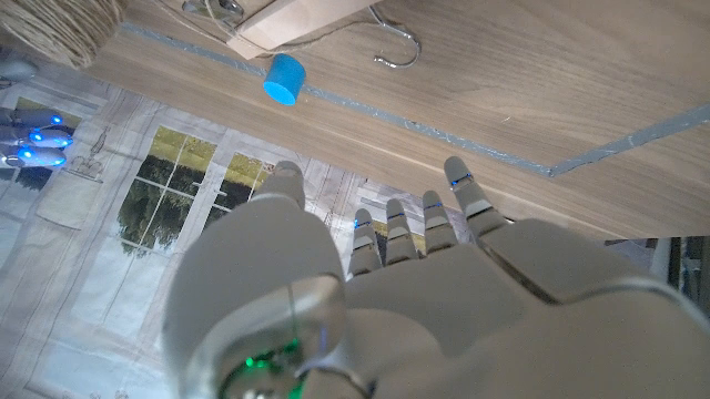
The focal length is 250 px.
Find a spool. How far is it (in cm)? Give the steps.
Position in the image: (284, 79)
Edges: (269, 73), (300, 86)
Size in pixels = sqrt((300 - 269)^2 + (86 - 73)^2) = 34 px
Real size ≈ 3.7 cm
Depth = focal length * real size / size in pixels = 250 * 3.7 / 34 = 27.2 cm
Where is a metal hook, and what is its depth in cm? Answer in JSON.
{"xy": [385, 23], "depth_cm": 20.4}
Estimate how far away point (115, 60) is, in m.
0.462
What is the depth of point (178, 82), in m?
0.454
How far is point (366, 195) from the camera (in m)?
0.579
